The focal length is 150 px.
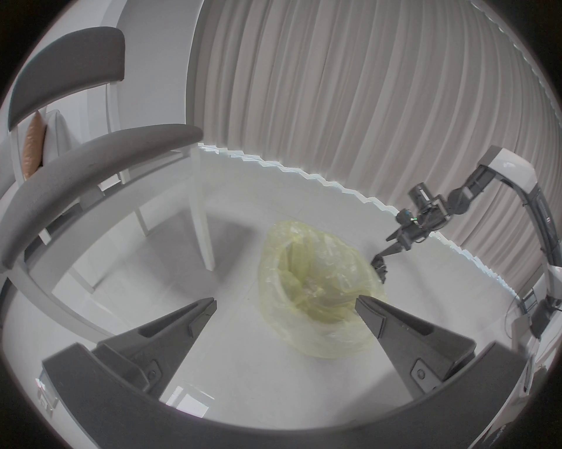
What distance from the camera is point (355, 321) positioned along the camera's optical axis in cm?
21.0

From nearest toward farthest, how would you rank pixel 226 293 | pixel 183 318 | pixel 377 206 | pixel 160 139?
pixel 183 318 < pixel 160 139 < pixel 226 293 < pixel 377 206

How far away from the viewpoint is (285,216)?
82.5 cm

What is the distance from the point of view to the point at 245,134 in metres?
1.361

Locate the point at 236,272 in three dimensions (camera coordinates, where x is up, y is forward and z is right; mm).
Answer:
(-171, 516, -160)

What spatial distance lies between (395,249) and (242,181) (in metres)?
0.987

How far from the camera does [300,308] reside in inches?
8.72

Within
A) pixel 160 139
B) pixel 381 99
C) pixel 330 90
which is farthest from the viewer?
pixel 330 90

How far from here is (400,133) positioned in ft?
2.774

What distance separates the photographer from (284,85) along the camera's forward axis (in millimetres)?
1002

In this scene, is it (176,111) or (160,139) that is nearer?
(160,139)

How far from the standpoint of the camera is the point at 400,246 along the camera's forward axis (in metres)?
0.350

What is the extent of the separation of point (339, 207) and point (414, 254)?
0.610 m

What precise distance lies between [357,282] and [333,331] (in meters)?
0.158

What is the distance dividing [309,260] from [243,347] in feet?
0.993

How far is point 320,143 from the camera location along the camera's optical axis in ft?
3.811

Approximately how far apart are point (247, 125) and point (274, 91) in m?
0.413

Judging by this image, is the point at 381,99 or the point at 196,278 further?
the point at 381,99

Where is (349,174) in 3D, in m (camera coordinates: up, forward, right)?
(0.428, 1.193, 0.576)

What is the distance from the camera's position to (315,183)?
4.188ft

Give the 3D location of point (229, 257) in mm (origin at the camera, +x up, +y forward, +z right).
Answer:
(-126, 557, -197)

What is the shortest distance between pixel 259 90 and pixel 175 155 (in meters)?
1.415
